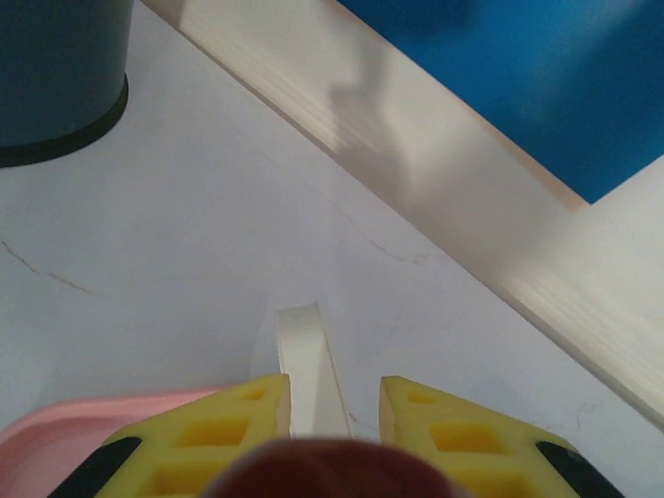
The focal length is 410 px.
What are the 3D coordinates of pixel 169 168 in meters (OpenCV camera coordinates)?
(-0.132, -0.066, 0.333)

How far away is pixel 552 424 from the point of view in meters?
0.37

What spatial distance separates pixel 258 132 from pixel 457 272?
0.26 metres

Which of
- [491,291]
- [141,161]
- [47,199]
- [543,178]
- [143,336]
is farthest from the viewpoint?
[491,291]

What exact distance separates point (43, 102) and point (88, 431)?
0.663 feet

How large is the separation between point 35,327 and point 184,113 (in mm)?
233

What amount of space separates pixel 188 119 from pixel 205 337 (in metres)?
0.21

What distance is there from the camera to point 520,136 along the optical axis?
0.38m

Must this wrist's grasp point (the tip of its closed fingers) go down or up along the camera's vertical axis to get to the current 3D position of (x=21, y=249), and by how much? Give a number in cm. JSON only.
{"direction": "up", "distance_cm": 3.3}

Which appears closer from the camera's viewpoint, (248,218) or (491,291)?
(248,218)

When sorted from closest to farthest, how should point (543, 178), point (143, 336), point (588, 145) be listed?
point (143, 336) → point (588, 145) → point (543, 178)

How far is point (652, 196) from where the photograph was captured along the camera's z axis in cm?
36.1

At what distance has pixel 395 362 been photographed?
12.91 inches

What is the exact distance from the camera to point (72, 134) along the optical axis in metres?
0.29

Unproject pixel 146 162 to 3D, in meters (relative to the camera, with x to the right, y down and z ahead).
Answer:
(-0.147, -0.069, 0.325)

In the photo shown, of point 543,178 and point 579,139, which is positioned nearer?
point 579,139

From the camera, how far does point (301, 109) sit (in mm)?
451

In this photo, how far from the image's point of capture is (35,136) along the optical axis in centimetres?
26.8

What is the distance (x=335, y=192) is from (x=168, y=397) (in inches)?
10.15

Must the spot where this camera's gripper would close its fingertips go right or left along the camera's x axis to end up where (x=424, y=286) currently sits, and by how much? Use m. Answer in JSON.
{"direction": "right", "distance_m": 0.092}

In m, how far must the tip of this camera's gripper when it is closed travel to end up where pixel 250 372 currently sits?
0.19

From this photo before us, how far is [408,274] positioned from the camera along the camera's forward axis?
0.40 meters

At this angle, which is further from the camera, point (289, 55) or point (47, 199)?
point (289, 55)

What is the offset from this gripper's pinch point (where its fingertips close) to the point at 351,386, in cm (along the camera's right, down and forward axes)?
(1.4, 6.6, 20.2)

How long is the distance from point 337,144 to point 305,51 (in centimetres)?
10.1

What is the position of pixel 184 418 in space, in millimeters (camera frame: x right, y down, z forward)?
(-26, 30, 71)

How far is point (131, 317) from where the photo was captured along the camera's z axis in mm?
250
